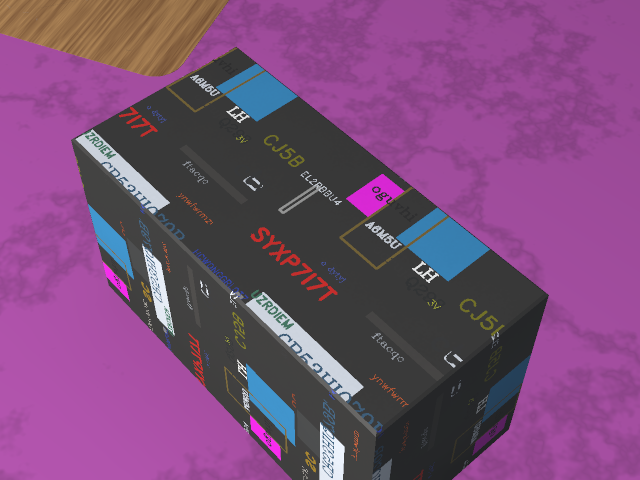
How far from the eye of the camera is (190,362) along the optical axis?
32.4 cm

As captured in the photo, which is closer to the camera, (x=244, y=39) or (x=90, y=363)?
(x=90, y=363)

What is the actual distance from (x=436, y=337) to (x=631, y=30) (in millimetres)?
234

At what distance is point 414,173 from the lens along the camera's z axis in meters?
0.38

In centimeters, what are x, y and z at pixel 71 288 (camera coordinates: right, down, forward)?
(-8.3, 1.6, 35.1)

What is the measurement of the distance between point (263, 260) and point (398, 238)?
0.117ft

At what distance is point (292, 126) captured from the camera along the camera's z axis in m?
0.30

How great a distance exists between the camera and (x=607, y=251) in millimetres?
362

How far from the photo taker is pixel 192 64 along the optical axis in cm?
42.1

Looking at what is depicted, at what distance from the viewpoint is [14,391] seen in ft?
1.07

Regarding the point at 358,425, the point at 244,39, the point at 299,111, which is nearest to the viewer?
the point at 358,425

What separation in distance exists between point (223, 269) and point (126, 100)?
0.16 meters

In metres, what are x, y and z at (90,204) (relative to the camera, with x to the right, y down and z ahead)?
(-0.069, -0.011, 0.316)

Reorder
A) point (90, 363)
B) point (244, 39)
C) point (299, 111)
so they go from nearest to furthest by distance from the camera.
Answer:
point (299, 111)
point (90, 363)
point (244, 39)

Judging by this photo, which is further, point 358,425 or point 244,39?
point 244,39

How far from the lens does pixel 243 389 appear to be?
0.30 metres

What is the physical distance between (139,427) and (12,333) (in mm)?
56

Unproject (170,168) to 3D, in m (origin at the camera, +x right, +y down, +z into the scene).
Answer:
(-0.041, -0.020, 0.289)

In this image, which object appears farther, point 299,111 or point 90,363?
point 90,363

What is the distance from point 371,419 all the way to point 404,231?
0.186ft

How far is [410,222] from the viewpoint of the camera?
0.908 ft

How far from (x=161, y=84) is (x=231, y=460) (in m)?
0.17

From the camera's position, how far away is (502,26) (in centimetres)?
43.6
